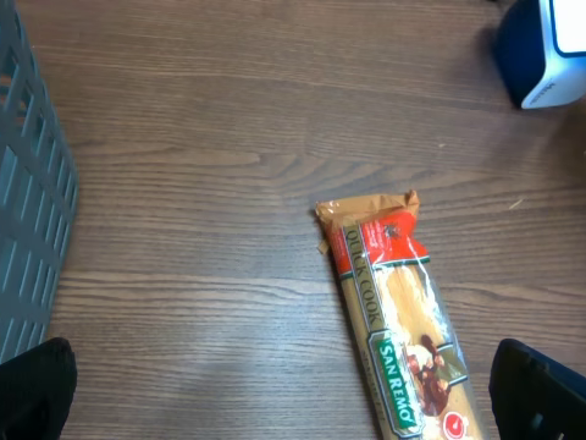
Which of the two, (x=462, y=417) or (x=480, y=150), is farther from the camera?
(x=480, y=150)

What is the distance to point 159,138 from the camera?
1.236 feet

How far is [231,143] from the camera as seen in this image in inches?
15.34

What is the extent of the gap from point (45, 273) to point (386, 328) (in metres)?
0.260

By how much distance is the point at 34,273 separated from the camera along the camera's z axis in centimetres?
25.4

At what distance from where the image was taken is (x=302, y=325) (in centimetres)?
34.8

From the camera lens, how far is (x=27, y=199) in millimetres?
225

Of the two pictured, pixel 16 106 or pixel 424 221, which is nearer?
pixel 16 106

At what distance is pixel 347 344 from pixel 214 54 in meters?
0.322

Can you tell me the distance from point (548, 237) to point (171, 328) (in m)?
0.394

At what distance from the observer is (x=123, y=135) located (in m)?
0.371

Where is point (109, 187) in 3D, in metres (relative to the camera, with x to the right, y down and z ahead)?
(-0.167, -0.029, 0.352)

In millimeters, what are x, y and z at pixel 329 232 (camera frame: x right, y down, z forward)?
(33, 12, 365)

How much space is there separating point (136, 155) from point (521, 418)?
1.181 feet

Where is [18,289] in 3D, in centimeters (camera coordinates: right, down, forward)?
(-16.7, 4.2, 23.2)

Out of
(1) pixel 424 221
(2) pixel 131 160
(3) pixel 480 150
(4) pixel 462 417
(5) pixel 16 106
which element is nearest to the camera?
(5) pixel 16 106

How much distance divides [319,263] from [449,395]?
150 millimetres

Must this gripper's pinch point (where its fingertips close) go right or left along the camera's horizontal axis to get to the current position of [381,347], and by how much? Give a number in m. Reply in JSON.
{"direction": "right", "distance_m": 0.075}

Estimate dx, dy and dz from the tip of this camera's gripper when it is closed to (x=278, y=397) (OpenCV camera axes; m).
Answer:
(-0.007, 0.113, 0.231)

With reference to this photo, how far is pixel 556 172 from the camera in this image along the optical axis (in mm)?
460

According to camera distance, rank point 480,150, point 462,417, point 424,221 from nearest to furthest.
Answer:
point 462,417
point 424,221
point 480,150

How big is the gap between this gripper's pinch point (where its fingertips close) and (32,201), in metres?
0.211

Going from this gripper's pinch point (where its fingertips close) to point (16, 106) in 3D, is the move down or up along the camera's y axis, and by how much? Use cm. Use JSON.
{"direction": "up", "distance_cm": 9.1}

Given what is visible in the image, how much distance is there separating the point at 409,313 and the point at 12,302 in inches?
10.94

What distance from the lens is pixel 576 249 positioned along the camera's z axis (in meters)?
0.432

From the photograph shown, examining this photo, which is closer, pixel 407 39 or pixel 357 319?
pixel 357 319

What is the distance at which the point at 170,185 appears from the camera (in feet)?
1.195
